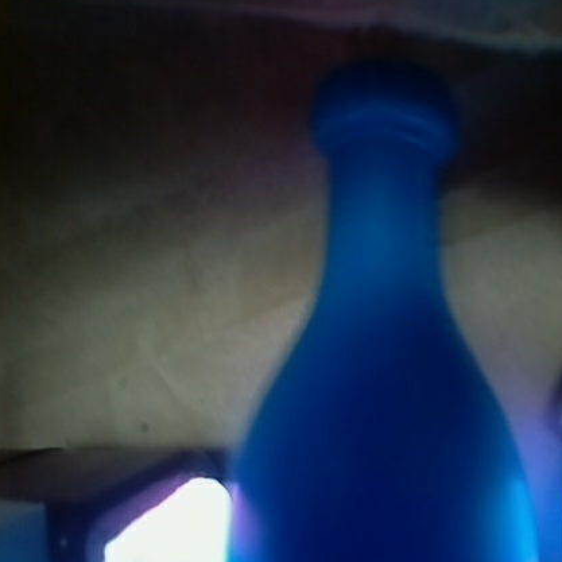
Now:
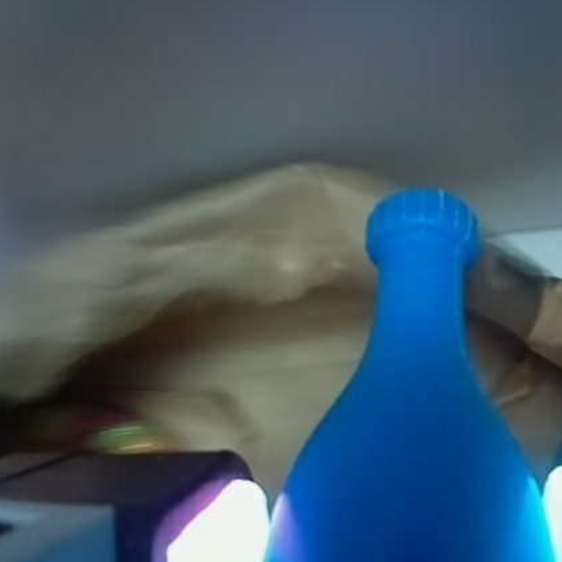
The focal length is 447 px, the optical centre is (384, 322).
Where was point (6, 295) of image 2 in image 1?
out of view
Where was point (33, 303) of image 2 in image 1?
out of view
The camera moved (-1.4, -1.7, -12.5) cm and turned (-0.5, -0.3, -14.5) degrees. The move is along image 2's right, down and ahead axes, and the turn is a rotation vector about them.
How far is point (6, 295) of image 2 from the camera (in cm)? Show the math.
In image 1: out of view, so can't triangulate
Estimated depth ≈ 10.2 cm
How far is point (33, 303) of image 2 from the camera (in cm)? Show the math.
In image 1: out of view, so can't triangulate
Estimated depth ≈ 10.4 cm
